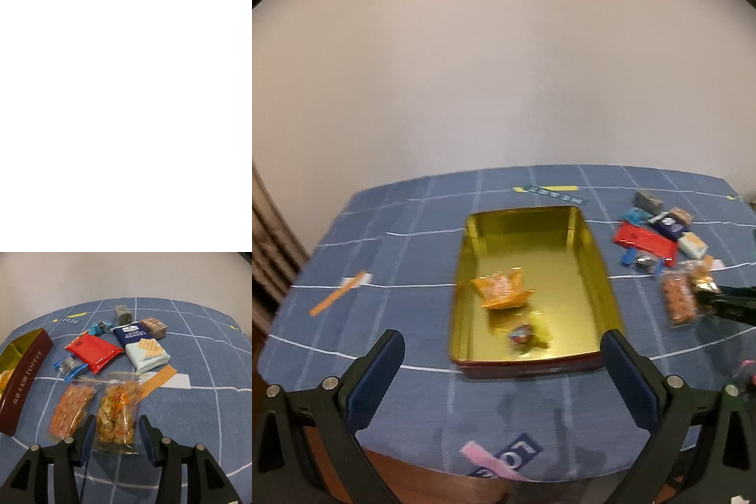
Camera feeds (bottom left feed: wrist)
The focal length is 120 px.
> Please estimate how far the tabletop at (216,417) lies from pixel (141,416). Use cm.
Close to 10.8 centimetres.
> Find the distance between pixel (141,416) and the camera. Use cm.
Looks like 10.6 centimetres.
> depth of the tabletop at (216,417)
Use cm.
Estimated at 11.8 centimetres.
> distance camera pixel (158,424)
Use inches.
I'd estimate 4.9 inches.
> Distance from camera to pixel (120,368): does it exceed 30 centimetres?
no
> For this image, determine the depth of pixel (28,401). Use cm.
Pixel (28,401) sits about 15.5 centimetres away.
